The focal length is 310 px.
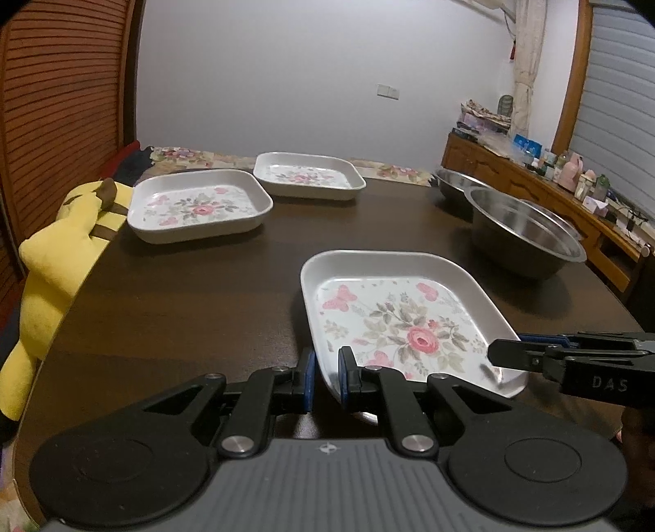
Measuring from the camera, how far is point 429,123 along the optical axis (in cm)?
207.6

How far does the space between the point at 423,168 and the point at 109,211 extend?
237.1 cm

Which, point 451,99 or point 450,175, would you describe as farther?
point 451,99

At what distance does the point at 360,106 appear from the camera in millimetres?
1932

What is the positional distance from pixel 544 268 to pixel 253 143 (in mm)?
2128

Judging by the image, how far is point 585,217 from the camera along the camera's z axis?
41.27 inches

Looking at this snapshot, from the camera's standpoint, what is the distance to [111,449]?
0.157ft

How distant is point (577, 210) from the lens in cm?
109.5

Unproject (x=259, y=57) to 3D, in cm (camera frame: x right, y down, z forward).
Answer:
(-47.4, -153.1, 158.1)

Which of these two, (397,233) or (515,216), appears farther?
(515,216)

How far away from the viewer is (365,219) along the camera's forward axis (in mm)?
353

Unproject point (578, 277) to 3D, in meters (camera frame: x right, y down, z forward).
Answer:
(0.388, -0.013, 0.361)

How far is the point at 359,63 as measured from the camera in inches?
67.78

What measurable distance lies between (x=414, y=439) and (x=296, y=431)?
102 millimetres

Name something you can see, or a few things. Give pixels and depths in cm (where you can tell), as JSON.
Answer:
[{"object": "cluttered wooden sideboard", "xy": [553, 192], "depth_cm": 123.9}, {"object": "yellow plush toy", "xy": [53, 254]}, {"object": "dark wooden table", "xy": [184, 311], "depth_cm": 19.8}, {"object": "large steel bowl", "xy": [528, 233]}]

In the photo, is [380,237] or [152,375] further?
[380,237]

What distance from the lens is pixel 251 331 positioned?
7.74 inches

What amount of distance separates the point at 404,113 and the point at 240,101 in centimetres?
119.8
